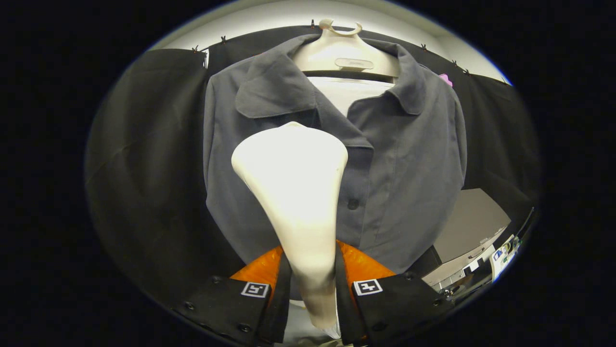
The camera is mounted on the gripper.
1. Determine whether the white garment steamer at (295, 183) or the grey button-up shirt at (399, 159) is closer to the camera.
white garment steamer
2. Work out how far the white garment steamer at (295, 183) is from the grey button-up shirt at (399, 159). Report lengths in cm. Just the number.
15
3. Distance of the spot at pixel (354, 193) from the lens, in cm? Just the number.
20
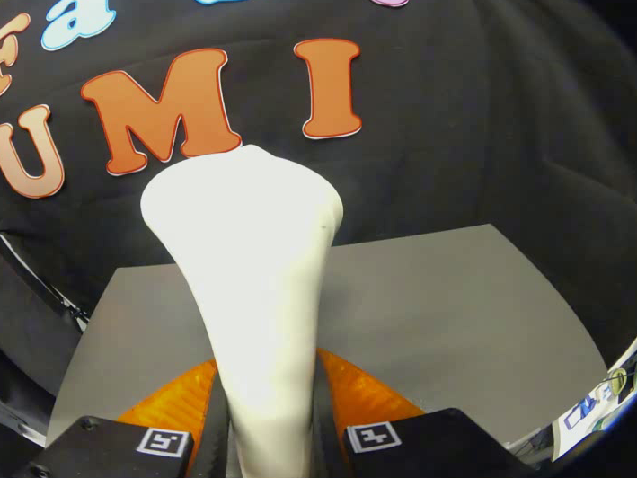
4. Determine whether the spot at pixel (488, 129) or the flat grey tabletop at (450, 306) is closer to the camera.
flat grey tabletop at (450, 306)
5. Work out how far the flat grey tabletop at (450, 306) is from the spot at pixel (49, 100). Report lengths in cm. Just the number.
93
6. Distance of the spot at pixel (446, 297) from the lens, in cm? Just the number.
26
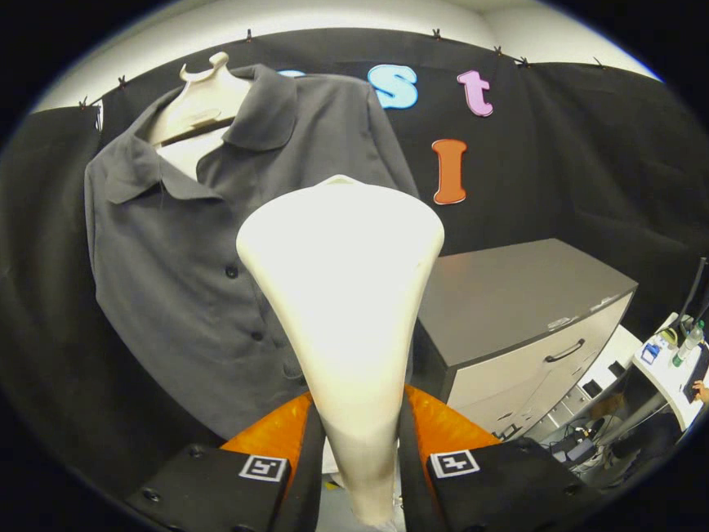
7. Determine whether the spot at pixel (559, 234) or the dark grey button-front shirt at (189, 272) is closer to the camera.
dark grey button-front shirt at (189, 272)
8. Work out how far the spot at pixel (506, 351) is from the spot at pixel (259, 137). Report lengths in cm. Just the number.
44
9. Distance of the grey drawer cabinet at (523, 320) from the lens, in cm? Just the number.
36
